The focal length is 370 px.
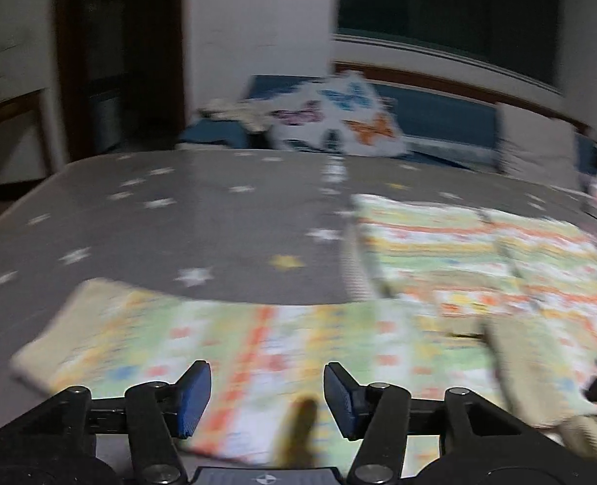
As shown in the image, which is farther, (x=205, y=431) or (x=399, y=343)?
(x=399, y=343)

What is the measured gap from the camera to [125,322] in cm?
21.9

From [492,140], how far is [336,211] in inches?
74.97

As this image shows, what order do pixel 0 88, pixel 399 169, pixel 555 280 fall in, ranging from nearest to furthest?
pixel 555 280 < pixel 399 169 < pixel 0 88

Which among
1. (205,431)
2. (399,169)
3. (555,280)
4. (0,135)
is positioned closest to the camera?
(205,431)

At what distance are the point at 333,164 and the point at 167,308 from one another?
382 mm

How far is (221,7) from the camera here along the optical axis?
1645 mm

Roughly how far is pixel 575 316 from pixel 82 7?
2.77 meters

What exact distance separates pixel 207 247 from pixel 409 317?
0.599 ft

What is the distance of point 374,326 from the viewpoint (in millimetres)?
231

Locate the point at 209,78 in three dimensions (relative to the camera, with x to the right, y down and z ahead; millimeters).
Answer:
(-473, -923, 1837)

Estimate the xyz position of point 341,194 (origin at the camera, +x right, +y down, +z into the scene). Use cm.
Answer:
(5.3, -6.0, 44.5)

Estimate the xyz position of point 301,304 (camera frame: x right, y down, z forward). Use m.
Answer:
(0.002, 0.044, 0.258)

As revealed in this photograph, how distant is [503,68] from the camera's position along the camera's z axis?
2.29 meters

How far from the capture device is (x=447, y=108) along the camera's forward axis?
1.79m

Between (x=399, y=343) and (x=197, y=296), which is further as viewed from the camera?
(x=197, y=296)

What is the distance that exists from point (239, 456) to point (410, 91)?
196.7 cm

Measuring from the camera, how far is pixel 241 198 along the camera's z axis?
0.41 metres

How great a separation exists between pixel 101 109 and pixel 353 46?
2.09 m

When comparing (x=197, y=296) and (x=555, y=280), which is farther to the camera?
(x=555, y=280)

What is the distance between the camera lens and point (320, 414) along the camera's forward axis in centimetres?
17.3

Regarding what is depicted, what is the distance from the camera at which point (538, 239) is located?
1.261ft

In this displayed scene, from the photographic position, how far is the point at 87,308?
0.738 ft
